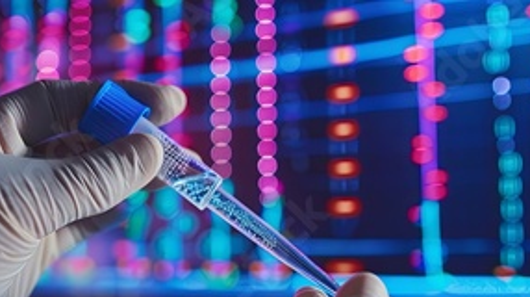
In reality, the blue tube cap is 20 millimeters wide.
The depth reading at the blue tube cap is 377 millimeters.
